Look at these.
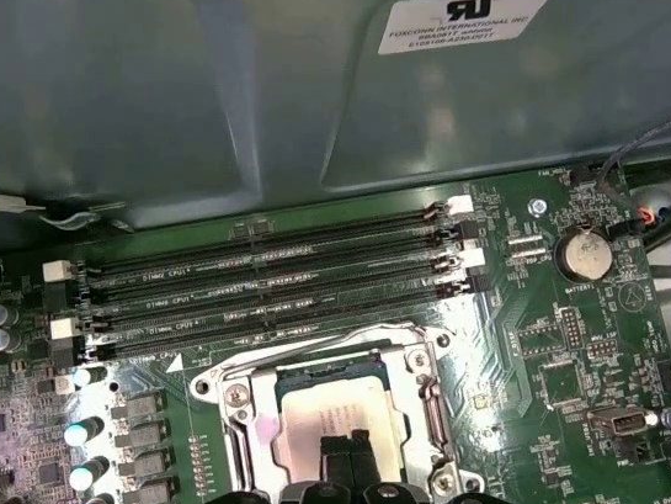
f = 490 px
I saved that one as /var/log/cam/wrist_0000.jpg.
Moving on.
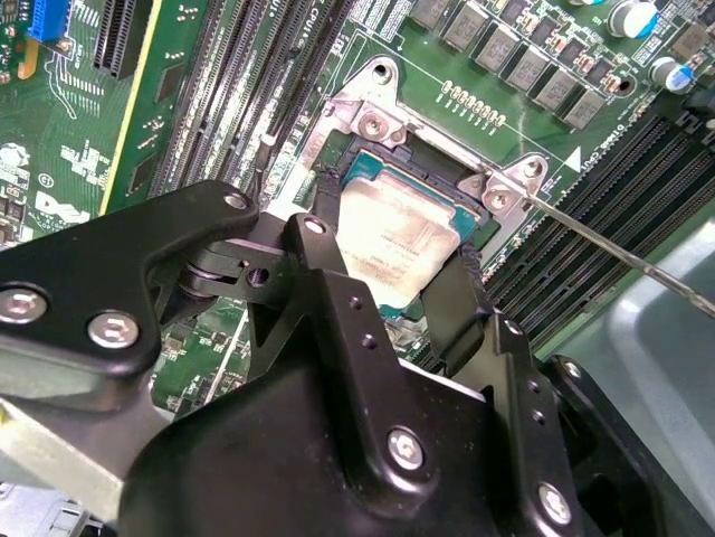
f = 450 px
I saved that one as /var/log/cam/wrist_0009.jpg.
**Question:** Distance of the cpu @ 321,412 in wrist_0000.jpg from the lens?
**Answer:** 176 mm

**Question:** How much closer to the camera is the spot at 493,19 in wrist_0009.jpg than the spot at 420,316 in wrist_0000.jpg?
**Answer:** 79 mm

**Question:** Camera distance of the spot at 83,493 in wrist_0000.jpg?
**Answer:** 169 mm

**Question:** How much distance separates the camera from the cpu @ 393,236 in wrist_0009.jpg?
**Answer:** 146 mm

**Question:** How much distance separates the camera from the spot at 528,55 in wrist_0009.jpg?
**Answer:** 116 mm

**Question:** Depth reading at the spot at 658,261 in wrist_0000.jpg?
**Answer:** 227 mm

